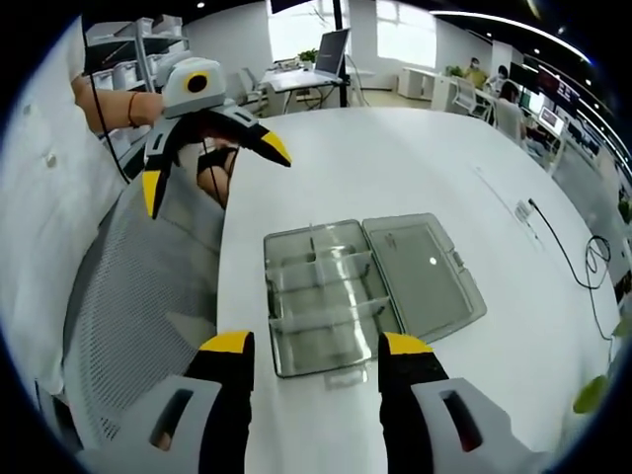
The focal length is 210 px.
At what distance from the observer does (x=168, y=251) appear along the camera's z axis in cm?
23.5

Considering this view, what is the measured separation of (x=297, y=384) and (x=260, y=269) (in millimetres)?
155

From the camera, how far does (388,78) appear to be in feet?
11.671

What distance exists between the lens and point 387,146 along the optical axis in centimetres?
46.1

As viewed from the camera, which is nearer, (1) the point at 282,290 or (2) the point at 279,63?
(1) the point at 282,290

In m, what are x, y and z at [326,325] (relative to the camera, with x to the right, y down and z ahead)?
(0.010, 0.093, 0.217)

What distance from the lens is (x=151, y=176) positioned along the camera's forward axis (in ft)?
0.482

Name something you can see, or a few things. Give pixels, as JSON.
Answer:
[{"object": "clear plastic box", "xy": [321, 301]}, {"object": "grey mesh chair", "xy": [149, 286]}]

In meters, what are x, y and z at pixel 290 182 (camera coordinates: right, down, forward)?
(-0.050, -0.113, 0.387)

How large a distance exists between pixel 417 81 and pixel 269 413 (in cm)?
515.3

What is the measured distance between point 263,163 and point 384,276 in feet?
1.233

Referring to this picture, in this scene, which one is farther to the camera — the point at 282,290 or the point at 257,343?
the point at 282,290

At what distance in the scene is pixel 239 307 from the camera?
0.238 m

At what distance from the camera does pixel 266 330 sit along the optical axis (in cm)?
21.9

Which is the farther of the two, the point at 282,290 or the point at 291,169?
the point at 291,169

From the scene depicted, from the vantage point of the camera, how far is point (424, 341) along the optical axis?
6.44 inches

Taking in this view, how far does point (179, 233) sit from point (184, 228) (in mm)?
13

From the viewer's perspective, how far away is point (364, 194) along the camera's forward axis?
0.350 metres
